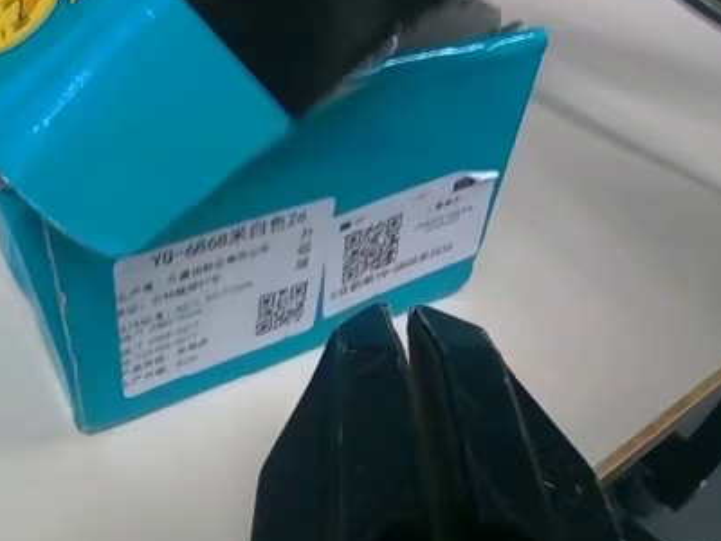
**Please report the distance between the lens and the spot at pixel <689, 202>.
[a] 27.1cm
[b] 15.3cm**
a

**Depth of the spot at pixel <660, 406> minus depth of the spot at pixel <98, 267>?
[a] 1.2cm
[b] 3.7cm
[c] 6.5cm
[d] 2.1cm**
c

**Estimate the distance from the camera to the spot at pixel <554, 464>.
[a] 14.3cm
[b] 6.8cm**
b

